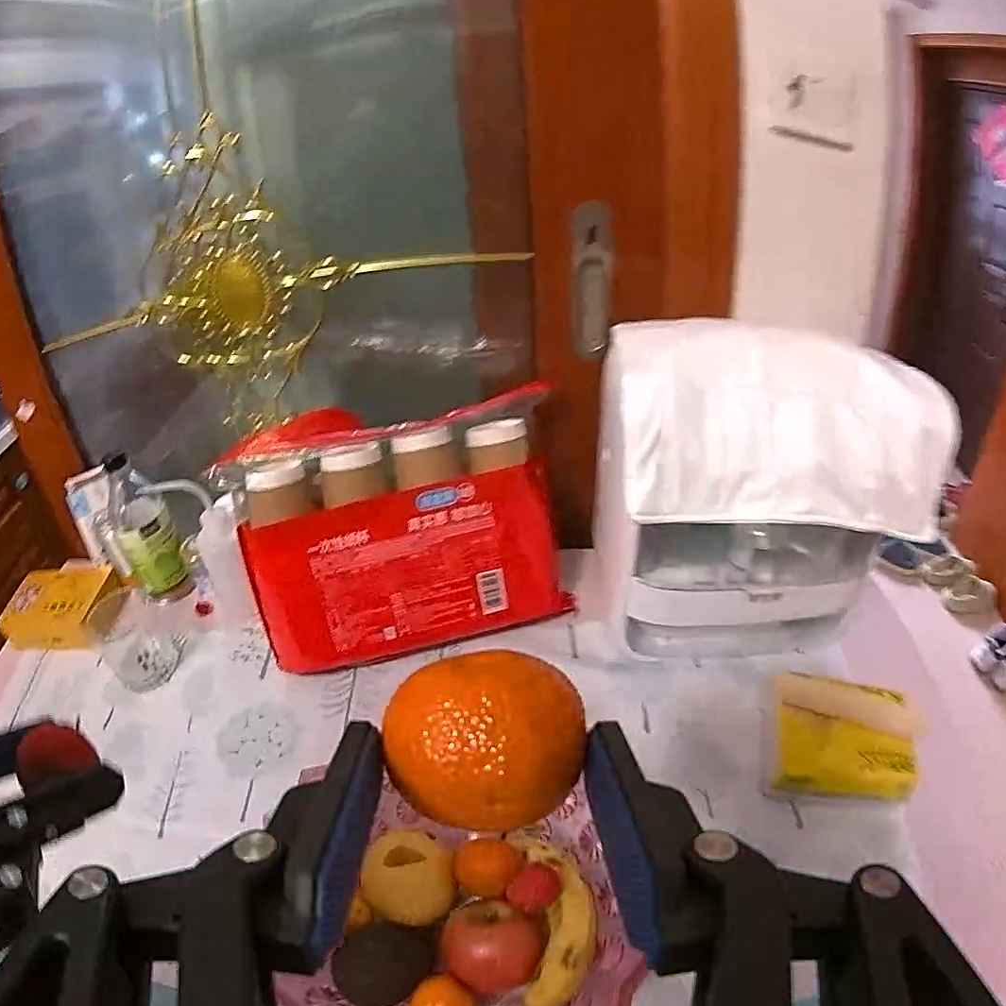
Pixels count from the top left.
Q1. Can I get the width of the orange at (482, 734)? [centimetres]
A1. roughly 4.0 centimetres

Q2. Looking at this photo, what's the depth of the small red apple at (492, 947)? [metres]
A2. roughly 0.307 metres

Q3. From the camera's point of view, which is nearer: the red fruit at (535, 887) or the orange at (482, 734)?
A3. the orange

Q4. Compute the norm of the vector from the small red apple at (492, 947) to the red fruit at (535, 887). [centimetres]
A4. roughly 4.8 centimetres

